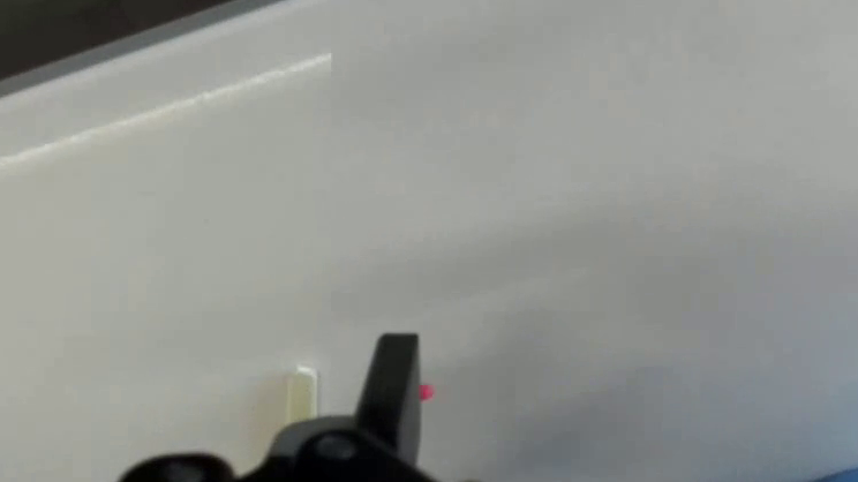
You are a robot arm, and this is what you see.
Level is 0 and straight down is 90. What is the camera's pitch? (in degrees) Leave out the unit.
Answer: 66
